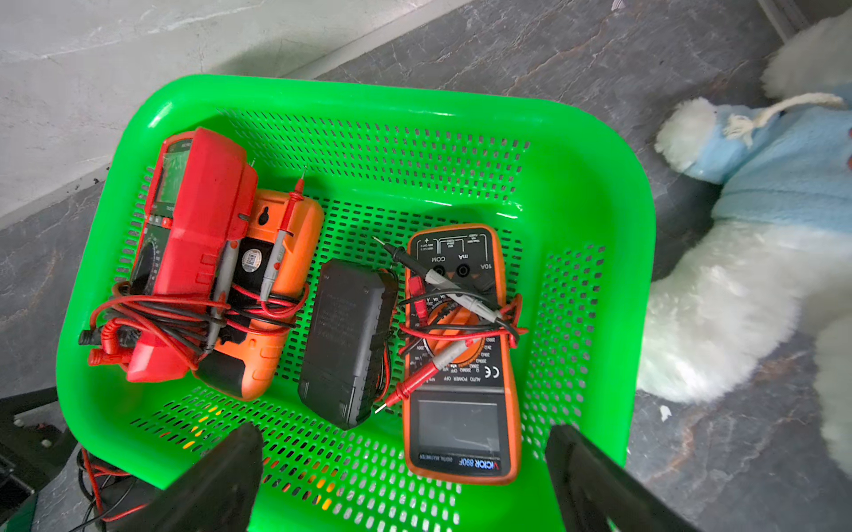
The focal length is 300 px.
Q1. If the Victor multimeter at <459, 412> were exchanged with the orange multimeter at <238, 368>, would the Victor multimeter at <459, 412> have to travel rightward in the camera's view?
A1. No.

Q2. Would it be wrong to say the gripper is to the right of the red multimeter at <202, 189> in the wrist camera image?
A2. No.

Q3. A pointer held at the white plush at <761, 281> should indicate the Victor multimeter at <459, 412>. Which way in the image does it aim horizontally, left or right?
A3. Left.

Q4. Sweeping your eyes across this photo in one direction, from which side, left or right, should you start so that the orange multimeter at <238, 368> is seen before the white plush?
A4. Left.

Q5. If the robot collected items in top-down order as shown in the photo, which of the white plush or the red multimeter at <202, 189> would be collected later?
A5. The white plush.

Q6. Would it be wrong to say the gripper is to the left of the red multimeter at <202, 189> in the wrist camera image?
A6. Yes.

